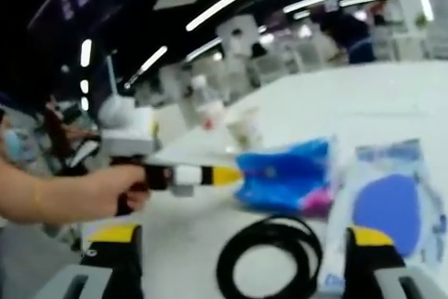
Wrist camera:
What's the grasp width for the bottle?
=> 5.7 cm.
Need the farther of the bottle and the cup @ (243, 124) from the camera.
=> The bottle.
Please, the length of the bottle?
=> 11.2 cm.
